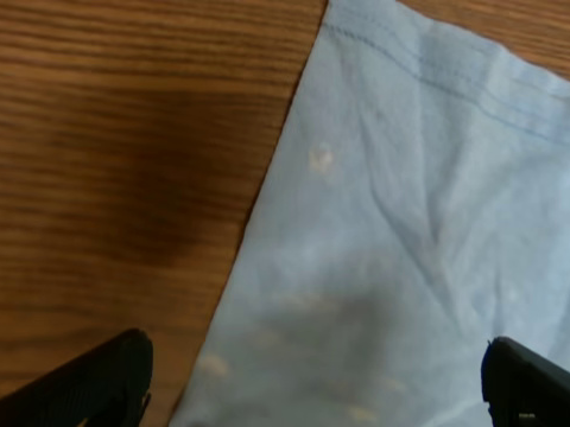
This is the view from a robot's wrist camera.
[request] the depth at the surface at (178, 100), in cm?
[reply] Depth: 14 cm.
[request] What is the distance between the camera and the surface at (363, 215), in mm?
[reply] 144 mm from the camera.
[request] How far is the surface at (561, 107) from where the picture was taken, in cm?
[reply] The camera is 14 cm from the surface at (561, 107).
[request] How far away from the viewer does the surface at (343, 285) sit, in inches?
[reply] Looks like 6 in.
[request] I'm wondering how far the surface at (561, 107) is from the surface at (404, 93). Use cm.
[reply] It's about 6 cm.
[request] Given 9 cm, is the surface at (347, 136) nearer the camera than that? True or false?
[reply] False.
